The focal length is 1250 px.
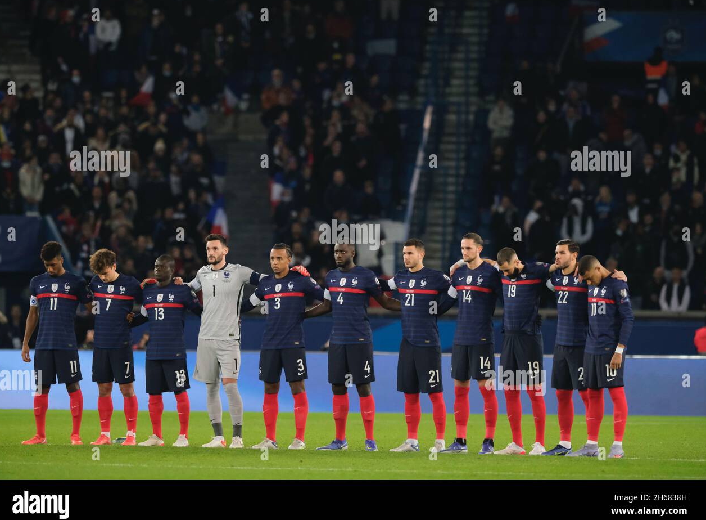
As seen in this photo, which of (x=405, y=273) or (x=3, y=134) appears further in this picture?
(x=3, y=134)

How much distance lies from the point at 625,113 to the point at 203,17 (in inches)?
373

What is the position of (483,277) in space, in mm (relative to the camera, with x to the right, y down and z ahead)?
(1390, 189, 13347)

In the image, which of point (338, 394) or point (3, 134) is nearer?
point (338, 394)

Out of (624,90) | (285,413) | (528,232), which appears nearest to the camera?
(285,413)

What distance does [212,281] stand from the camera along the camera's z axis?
13.8m

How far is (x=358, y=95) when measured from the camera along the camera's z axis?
25.6 m

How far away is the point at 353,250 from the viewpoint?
13867mm

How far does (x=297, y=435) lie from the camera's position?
13.6m

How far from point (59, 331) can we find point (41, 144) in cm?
1077

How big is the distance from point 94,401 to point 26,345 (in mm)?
4901

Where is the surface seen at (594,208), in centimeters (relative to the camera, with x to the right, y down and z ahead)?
(443, -94, 2290)

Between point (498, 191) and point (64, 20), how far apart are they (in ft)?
33.3

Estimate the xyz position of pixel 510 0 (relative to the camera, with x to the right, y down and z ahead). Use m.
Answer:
(3.57, -5.86, 28.30)

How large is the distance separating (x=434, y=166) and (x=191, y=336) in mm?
5848

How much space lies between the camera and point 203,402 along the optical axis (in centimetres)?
1876

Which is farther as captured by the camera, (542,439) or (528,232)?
(528,232)

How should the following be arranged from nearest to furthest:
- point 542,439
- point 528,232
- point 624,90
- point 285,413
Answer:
point 542,439 < point 285,413 < point 528,232 < point 624,90

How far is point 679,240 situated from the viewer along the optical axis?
73.1ft

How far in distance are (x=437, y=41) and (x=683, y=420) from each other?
42.5 ft

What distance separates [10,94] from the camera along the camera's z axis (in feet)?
84.5

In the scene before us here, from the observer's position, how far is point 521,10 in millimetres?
28094

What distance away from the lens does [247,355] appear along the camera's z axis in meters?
18.5
